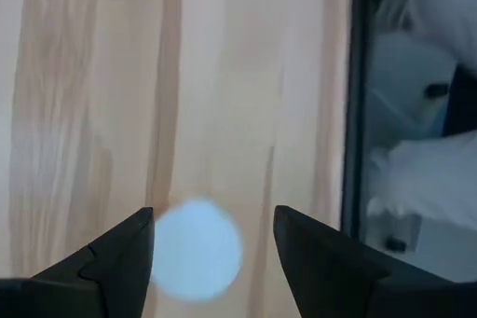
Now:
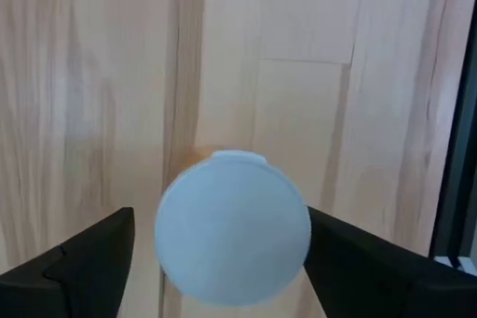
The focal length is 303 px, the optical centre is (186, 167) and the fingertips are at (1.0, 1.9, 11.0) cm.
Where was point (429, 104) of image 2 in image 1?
[326, 172]
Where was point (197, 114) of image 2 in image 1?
[170, 179]
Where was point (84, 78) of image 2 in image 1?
[91, 149]
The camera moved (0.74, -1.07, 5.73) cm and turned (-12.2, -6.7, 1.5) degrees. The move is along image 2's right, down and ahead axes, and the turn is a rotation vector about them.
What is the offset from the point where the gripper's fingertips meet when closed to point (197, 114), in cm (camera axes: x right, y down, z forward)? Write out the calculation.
Same point in image 1: (170, 179)
Lens distortion: small
With the camera's turn undone = (170, 179) rotated by (12.2, 6.7, -1.5) degrees = (205, 114)
Shift in x = 205 − 197 = 8 px, too small to triangulate
Depth ≈ 14.6 cm
Right of the camera = (x − centre x) × depth / focal length = (197 − 186) × 14.6 / 303 = 0.5 cm
Down from the camera = (y − centre y) × depth / focal length = (114 − 167) × 14.6 / 303 = -2.6 cm
From the fingertips = (right, down, depth) − fingertips = (0.5, -2.6, 14.6) − (1.0, 1.9, 11.0) = (-0.5, -4.5, 3.6) cm
Between the fingers? no
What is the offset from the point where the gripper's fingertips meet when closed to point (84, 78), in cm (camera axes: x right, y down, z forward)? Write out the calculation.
Same point in image 1: (91, 149)
Lens distortion: small
With the camera's turn undone = (91, 149) rotated by (12.2, 6.7, -1.5) degrees = (125, 86)
Shift in x = 125 − 84 = 41 px
Pixels from centre = 125 − 186 = -61 px
Depth = (focal length × move right − pixels from centre × move ahead) / shift = (303 × 0.74 − (-61) × 5.73) / 41 = (224.22 − (-349.53)) / 41 = 573.75 / 41 = 14.0 cm
Right of the camera = (x − centre x) × depth / focal length = (84 − 186) × 14.0 / 303 = -4.7 cm
Down from the camera = (y − centre y) × depth / focal length = (78 − 167) × 14.0 / 303 = -4.1 cm
From the fingertips = (right, down, depth) − fingertips = (-4.7, -4.1, 14.0) − (1.0, 1.9, 11.0) = (-5.7, -6.0, 3.0) cm
Between the fingers? no
